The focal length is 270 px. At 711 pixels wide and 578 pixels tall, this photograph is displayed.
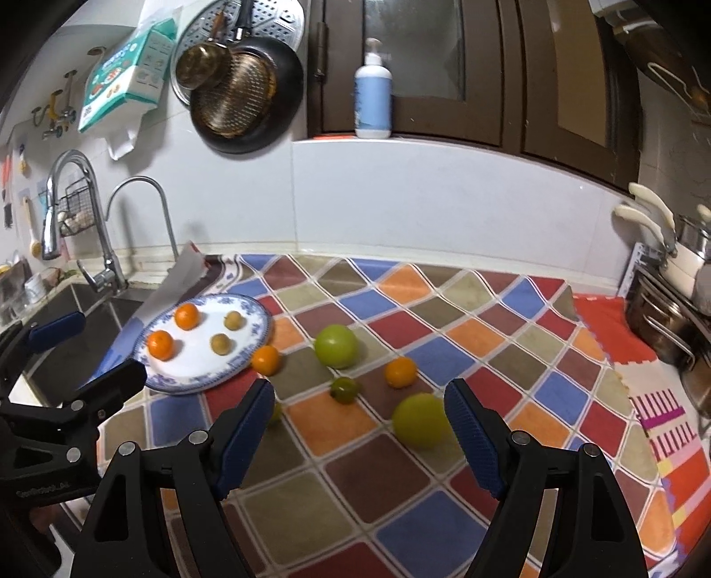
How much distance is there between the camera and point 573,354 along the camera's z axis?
12.50 inches

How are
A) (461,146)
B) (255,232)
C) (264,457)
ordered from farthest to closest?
(255,232) → (461,146) → (264,457)

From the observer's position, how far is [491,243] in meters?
0.444

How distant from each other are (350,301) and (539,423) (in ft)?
1.057

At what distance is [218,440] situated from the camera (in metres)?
0.069

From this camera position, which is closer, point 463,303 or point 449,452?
point 449,452

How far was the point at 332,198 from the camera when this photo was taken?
44.4cm

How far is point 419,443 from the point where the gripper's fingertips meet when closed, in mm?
123

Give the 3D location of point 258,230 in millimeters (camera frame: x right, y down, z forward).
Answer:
(-194, -145, 491)

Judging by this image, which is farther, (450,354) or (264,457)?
(450,354)

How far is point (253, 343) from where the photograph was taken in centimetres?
32.8

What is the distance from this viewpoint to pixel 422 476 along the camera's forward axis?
20.0 centimetres

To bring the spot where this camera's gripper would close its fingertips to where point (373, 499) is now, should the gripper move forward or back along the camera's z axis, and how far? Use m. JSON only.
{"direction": "forward", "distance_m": 0.055}

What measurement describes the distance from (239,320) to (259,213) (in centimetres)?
22.5

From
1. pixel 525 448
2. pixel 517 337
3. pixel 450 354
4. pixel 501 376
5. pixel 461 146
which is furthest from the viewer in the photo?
pixel 461 146

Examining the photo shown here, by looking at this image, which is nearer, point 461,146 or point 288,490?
point 288,490

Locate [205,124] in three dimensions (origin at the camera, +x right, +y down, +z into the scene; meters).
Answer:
(-0.265, -0.313, 0.343)

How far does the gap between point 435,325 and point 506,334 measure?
112 millimetres

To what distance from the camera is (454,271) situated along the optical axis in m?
0.447

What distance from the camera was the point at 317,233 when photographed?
0.481 metres

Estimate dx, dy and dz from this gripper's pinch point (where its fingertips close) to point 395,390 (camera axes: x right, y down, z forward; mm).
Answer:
(38, 55, 157)

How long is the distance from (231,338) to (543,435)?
0.406 metres

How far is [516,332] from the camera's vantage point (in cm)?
36.7

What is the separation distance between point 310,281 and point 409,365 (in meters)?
0.272

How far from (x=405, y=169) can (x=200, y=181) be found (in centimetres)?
39.7

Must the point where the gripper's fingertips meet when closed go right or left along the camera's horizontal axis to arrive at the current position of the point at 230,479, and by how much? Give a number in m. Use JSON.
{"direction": "left", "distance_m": 0.038}

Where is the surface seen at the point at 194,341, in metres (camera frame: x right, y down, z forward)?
(-0.235, 0.051, 0.339)
